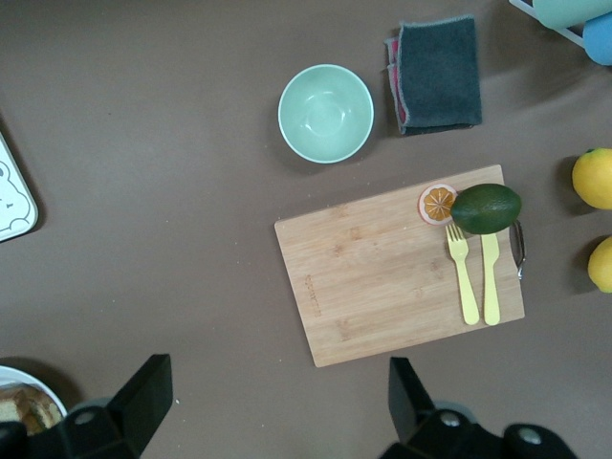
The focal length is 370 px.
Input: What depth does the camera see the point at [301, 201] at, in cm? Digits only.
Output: 54.0
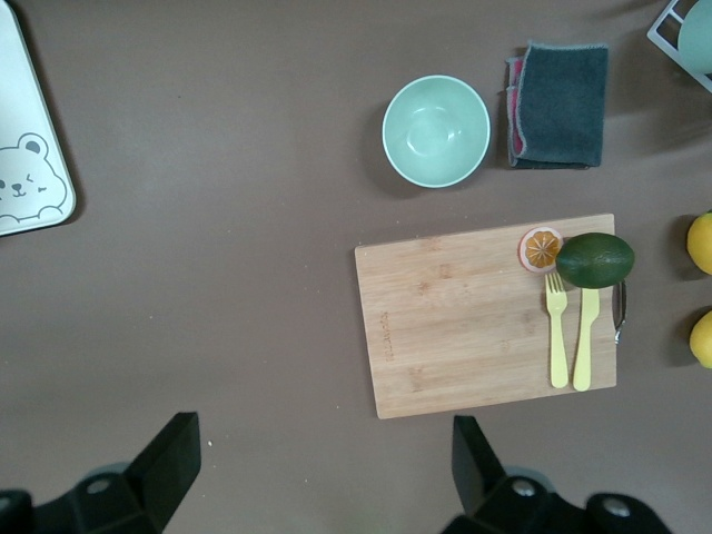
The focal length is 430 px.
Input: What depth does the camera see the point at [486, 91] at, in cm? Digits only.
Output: 52.0
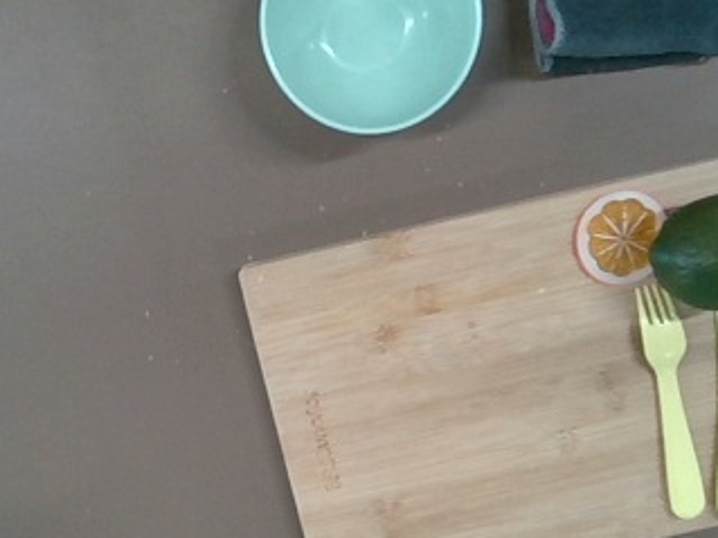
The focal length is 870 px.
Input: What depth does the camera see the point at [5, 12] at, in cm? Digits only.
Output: 51.6
